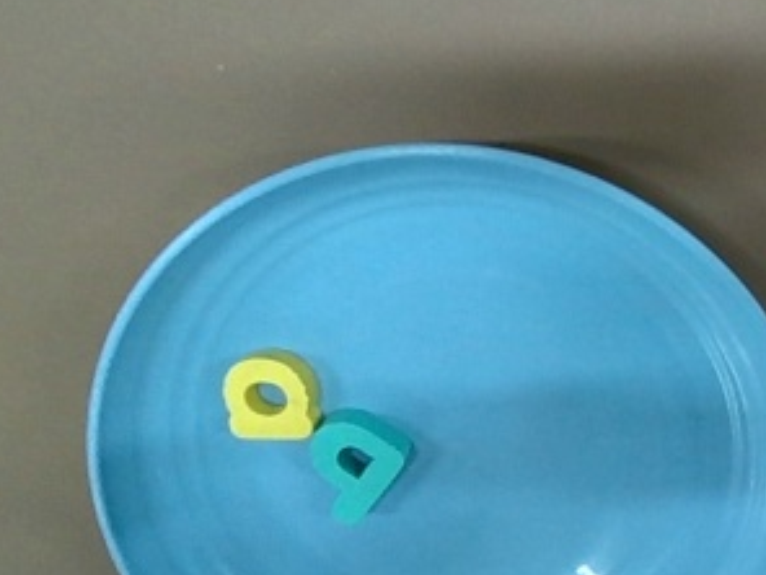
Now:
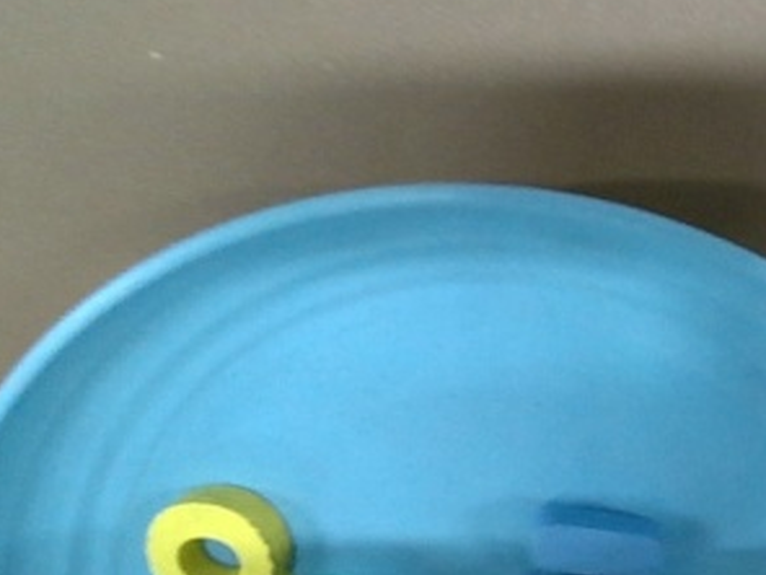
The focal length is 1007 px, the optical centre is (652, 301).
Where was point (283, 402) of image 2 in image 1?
[312, 291]
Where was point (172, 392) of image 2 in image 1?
[239, 285]
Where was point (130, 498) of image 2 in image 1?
[211, 358]
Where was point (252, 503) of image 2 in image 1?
[292, 359]
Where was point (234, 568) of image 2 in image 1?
[282, 402]
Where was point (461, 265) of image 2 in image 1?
[427, 197]
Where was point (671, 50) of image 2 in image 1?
[556, 57]
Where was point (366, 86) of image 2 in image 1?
[360, 83]
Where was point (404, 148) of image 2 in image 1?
[387, 122]
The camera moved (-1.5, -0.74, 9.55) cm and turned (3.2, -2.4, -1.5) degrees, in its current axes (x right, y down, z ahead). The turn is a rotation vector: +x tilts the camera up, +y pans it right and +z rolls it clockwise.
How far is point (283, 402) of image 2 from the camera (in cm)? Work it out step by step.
Match in image 1: (312, 291)
Lens distortion: small
With the camera's turn undone = (312, 291) rotated by (-3.2, 2.4, 1.5) degrees = (358, 339)
Parallax in x = 358 - 283 = 75 px
Pixels from centre = 358 - 652 = -294 px
Depth = (focal length * move right - pixels from centre * move ahead) / parallax = (1007 * (-1.5) - (-294) * 9.55) / 75 = (-1510.5 - (-2807.7)) / 75 = 1297.2 / 75 = 17.3 cm
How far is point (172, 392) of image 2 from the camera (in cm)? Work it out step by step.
Match in image 1: (239, 285)
Lens distortion: small
With the camera's turn undone = (239, 285) rotated by (-3.2, 2.4, 1.5) degrees = (287, 331)
Parallax in x = 287 - 172 = 115 px
Pixels from centre = 287 - 652 = -365 px
Depth = (focal length * move right - pixels from centre * move ahead) / parallax = (1007 * (-1.5) - (-365) * 9.55) / 115 = (-1510.5 - (-3485.75)) / 115 = 1975.25 / 115 = 17.2 cm
